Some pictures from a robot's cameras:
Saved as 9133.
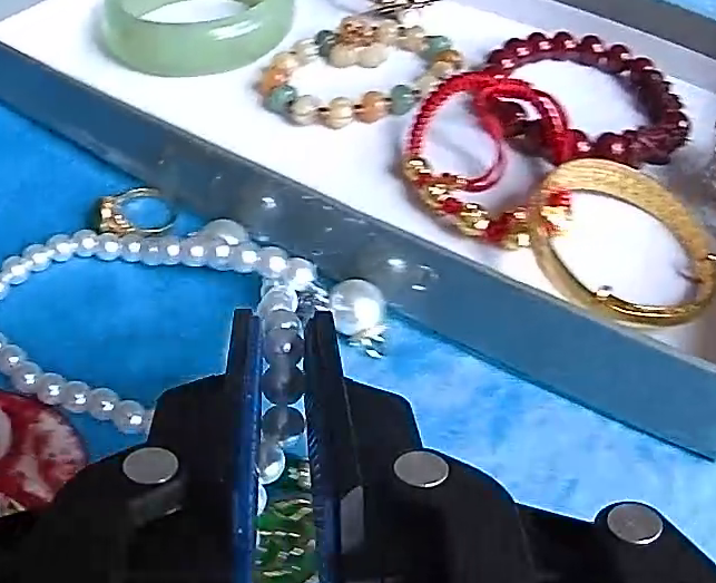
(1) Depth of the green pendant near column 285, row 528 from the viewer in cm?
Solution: 12.8 centimeters
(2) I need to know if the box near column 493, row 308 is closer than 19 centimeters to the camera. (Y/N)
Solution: Y
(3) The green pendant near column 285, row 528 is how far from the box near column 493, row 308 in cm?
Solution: 6.5 centimeters
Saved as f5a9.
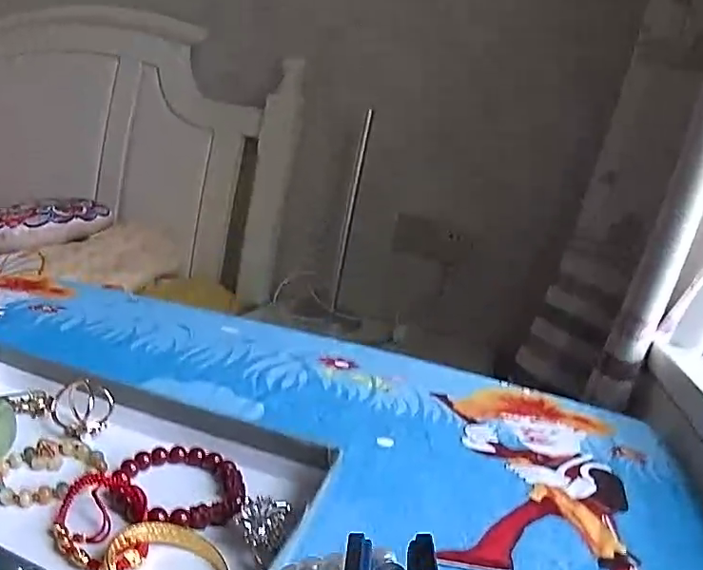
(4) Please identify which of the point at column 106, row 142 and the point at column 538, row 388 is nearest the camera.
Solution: the point at column 538, row 388
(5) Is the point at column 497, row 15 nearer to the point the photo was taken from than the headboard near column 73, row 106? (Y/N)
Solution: Y
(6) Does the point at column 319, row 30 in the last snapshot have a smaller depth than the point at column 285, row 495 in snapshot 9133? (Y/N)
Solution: N
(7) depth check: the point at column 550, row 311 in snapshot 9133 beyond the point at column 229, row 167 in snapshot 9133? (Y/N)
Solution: N
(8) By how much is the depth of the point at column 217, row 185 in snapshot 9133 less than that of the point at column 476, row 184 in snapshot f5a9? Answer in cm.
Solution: 107.5 centimeters
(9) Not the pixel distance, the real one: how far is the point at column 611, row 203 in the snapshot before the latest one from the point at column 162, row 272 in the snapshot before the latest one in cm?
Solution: 13.5 centimeters
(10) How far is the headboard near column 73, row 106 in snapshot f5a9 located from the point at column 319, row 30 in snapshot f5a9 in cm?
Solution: 68.6 centimeters
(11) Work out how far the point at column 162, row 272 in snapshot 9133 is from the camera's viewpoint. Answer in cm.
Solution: 18.0 centimeters
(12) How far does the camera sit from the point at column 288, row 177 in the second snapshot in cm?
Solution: 133.7 centimeters
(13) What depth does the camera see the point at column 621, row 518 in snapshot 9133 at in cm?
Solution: 7.5 centimeters
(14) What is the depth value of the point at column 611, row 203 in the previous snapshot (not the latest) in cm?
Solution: 20.2 centimeters
